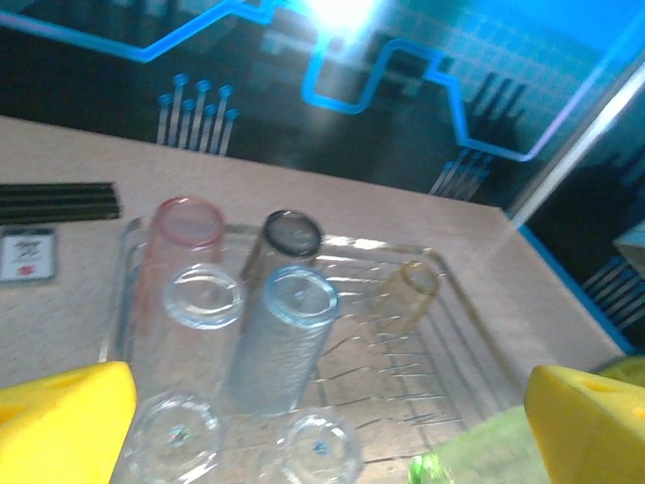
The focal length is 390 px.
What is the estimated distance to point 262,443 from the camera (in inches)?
15.23

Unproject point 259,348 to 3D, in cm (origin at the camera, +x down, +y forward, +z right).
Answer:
(9.1, 33.3, -5.3)

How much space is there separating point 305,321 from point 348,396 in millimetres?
197

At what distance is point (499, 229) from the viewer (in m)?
0.946

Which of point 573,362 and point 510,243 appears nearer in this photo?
point 573,362

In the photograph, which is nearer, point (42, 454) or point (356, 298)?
point (42, 454)

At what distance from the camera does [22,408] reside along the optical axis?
70 millimetres

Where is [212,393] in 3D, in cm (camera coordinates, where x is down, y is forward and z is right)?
(13.8, 35.5, -10.0)

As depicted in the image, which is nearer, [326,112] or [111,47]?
[111,47]

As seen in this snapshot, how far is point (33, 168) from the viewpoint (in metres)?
0.547

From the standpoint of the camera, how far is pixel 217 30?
1.968ft

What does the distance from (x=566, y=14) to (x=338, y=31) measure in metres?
0.437

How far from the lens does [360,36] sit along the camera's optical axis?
65.8 cm

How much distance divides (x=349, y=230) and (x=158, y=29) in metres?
0.437

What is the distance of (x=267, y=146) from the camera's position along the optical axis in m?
0.754

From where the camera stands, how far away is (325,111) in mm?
735

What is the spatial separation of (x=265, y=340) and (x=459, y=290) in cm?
30.9
